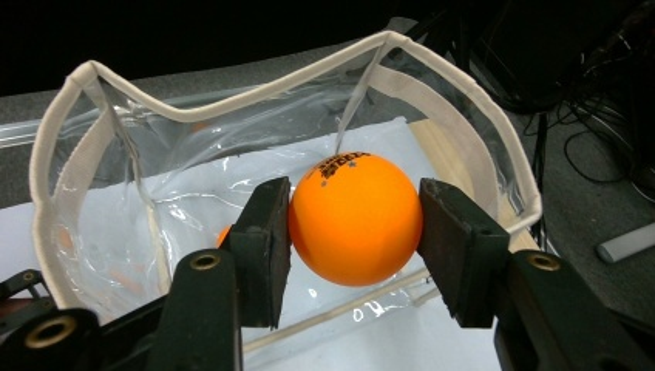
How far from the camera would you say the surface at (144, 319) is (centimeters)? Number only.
6.6

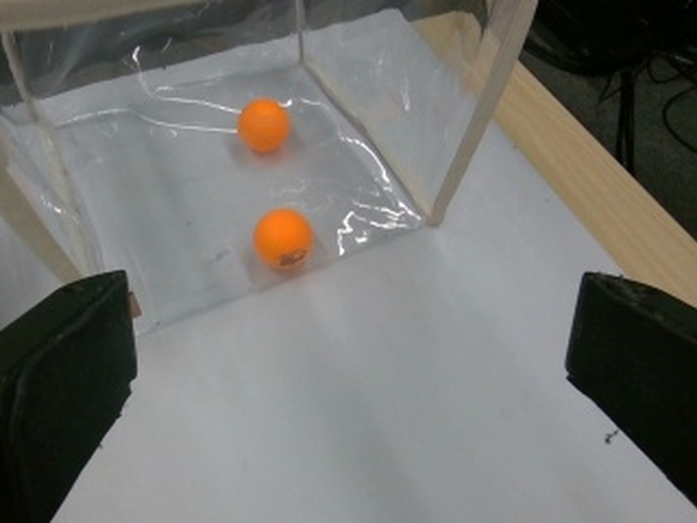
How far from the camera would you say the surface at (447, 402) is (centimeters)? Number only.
29.7

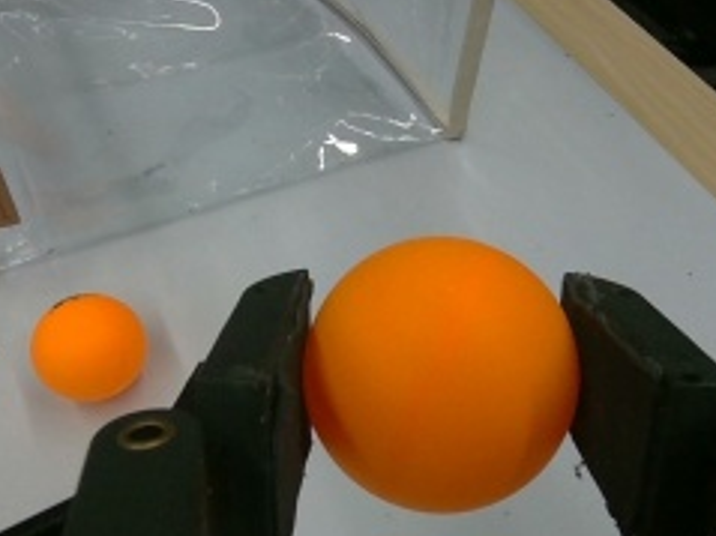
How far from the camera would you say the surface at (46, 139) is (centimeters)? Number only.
33.6

